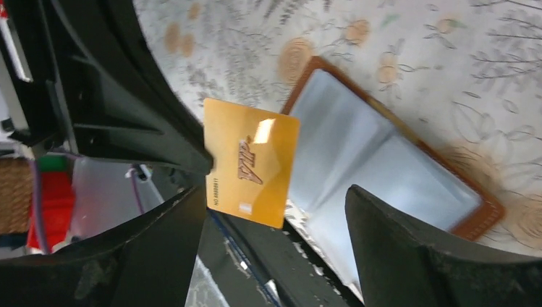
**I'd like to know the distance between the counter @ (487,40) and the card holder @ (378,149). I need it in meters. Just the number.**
0.082

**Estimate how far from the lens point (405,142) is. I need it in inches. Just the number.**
7.3

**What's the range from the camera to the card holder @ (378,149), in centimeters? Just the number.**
19.8

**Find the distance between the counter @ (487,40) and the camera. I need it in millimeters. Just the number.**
162

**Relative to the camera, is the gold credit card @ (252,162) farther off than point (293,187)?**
No

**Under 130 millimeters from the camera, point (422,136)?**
No

